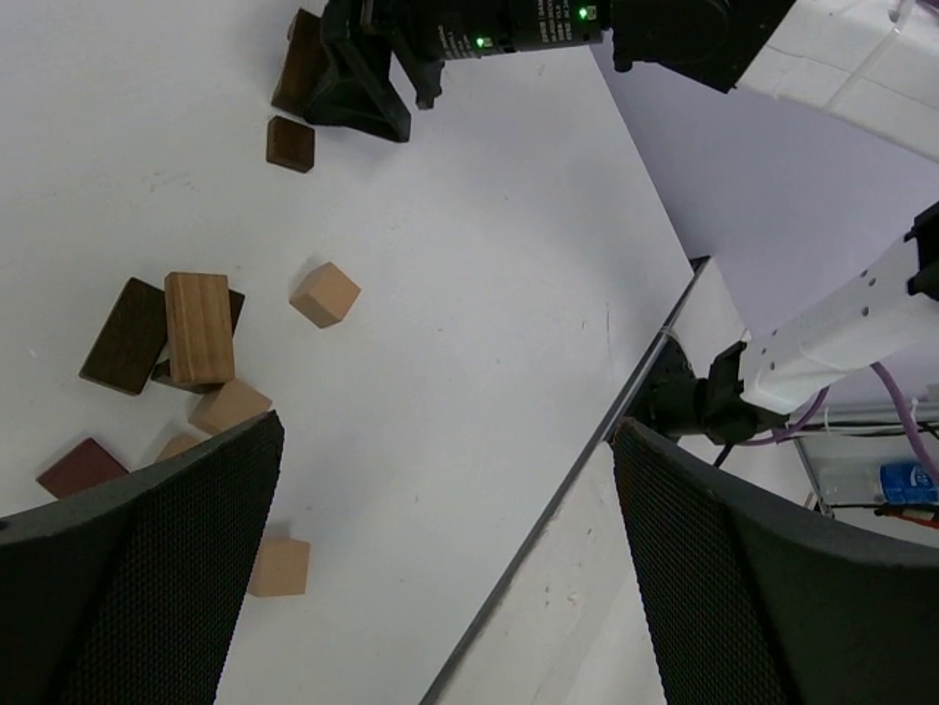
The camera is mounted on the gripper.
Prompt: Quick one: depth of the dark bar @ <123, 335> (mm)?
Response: About 308 millimeters from the camera.

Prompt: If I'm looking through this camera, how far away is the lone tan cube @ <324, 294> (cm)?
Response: That's 37.6 centimeters.

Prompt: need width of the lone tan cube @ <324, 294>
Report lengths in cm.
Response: About 4.0 centimeters.

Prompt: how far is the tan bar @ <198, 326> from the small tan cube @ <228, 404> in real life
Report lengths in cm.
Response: It comes to 4.8 centimeters.

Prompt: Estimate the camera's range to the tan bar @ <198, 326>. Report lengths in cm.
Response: Roughly 30.7 centimeters.

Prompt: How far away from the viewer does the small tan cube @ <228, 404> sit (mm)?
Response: About 326 millimeters from the camera.

